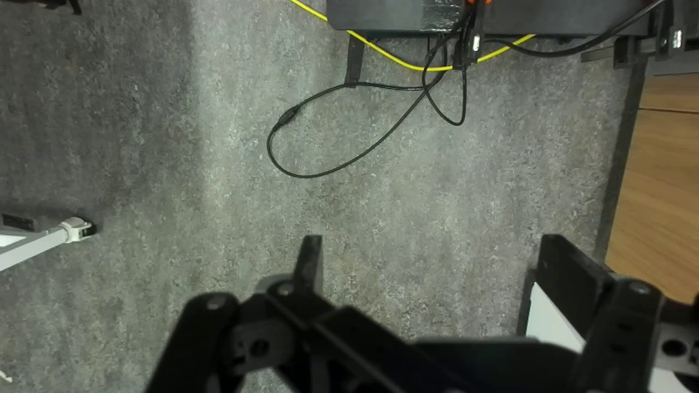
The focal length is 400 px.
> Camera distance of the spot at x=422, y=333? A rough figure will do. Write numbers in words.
five feet
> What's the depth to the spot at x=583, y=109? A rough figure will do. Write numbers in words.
four feet
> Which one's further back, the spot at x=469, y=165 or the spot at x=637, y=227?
the spot at x=469, y=165
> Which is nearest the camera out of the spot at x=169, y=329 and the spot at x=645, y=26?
the spot at x=645, y=26
